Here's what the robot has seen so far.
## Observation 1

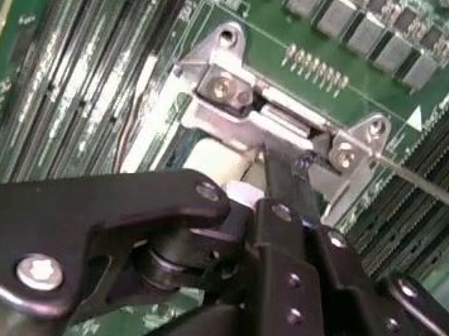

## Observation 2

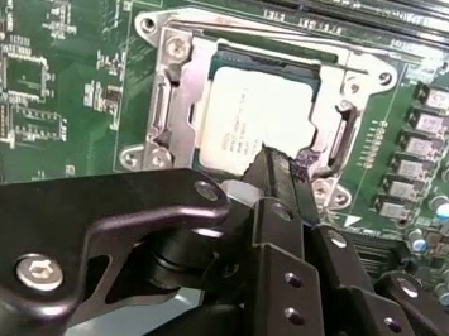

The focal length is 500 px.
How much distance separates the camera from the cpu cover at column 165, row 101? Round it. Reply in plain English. Somewhere near 20 cm.
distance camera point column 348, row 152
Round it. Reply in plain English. Point column 348, row 152 sits about 20 cm away.
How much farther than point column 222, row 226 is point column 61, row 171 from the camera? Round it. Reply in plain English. Something like 11 cm.
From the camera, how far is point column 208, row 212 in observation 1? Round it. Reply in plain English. 11 cm or so.
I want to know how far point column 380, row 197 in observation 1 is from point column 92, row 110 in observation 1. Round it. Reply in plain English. Roughly 10 cm in a straight line.
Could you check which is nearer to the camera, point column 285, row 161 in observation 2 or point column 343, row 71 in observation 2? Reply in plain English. Point column 285, row 161 in observation 2 is nearer.
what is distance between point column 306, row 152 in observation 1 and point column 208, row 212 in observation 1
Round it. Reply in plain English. That's roughly 6 cm.
